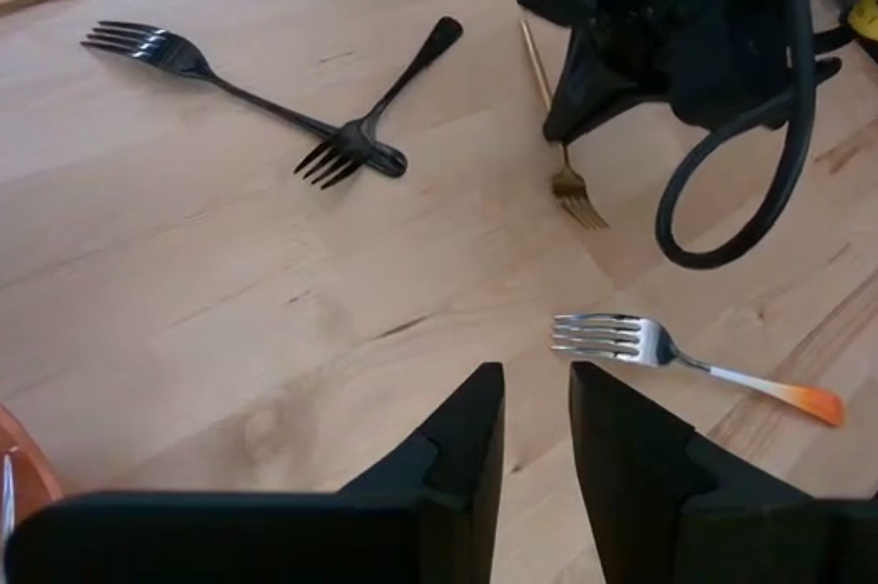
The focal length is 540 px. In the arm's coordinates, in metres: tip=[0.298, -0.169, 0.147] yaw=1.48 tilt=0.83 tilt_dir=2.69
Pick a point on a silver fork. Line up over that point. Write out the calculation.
Silver fork: at (678, 354)
Spot straight below the gripper: (380, 461)
Offset right in the image ~ 0.155 m
Offset up in the image ~ 0.060 m
Image right, in the arm's axes = (cos(yaw), sin(yaw)) = (cos(1.48), sin(1.48)) = (0.091, 0.996)
Image up, in the arm's axes = (-sin(yaw), cos(yaw)) = (-0.996, 0.091)
Move = offset right * image right + offset up * image up = 0.155 * (0.091, 0.996) + 0.060 * (-0.996, 0.091) = (-0.046, 0.160) m
New position = tip + move = (0.298, -0.169) + (-0.046, 0.160) = (0.252, -0.009) m
Distance to move = sqrt((-0.046)**2 + 0.160**2) = 0.166 m
Already lined up (within 0.02 m)? 0.166 >= 0.02, so no
